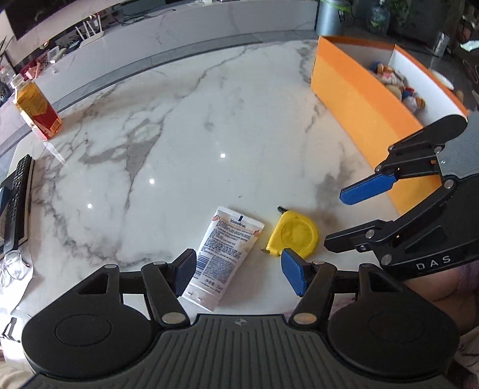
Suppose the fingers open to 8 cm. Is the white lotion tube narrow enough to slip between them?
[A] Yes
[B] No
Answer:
A
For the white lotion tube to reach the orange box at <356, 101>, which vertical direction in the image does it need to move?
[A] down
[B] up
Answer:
B
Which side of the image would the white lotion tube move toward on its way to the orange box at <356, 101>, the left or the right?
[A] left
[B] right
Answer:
B
